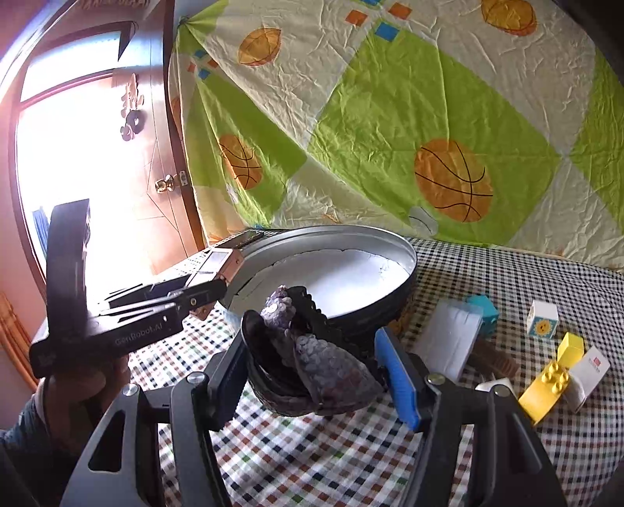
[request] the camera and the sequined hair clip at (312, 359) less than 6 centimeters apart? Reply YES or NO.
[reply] NO
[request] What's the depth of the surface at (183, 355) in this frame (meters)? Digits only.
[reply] 0.259
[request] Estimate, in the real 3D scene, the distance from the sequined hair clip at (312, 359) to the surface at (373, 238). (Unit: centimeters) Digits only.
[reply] 32.6
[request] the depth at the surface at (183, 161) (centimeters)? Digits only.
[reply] 67.9
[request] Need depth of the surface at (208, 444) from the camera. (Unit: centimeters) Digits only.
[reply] 4.6
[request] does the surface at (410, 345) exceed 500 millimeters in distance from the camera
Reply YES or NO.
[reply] NO
